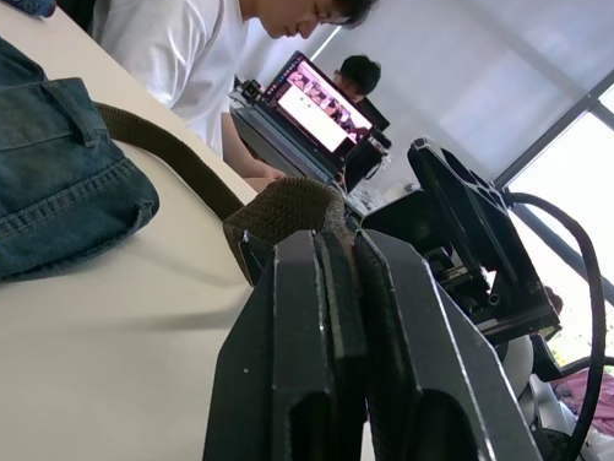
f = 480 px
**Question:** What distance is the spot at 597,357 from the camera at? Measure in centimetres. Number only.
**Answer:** 21.2

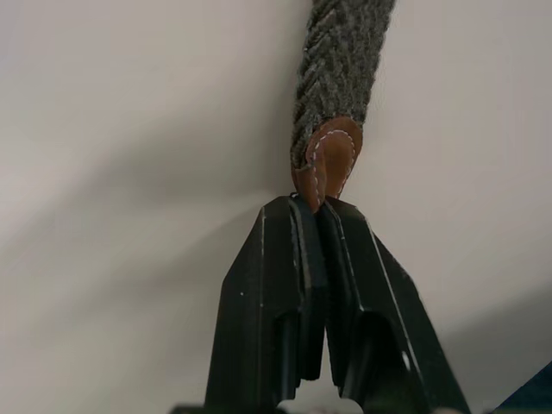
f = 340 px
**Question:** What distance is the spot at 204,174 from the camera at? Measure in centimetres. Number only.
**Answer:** 10.8

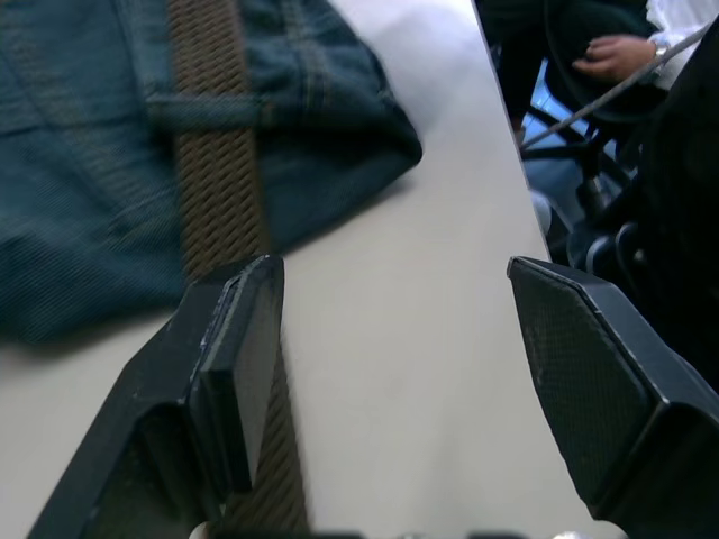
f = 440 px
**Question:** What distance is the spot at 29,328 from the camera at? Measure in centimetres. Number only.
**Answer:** 13.5

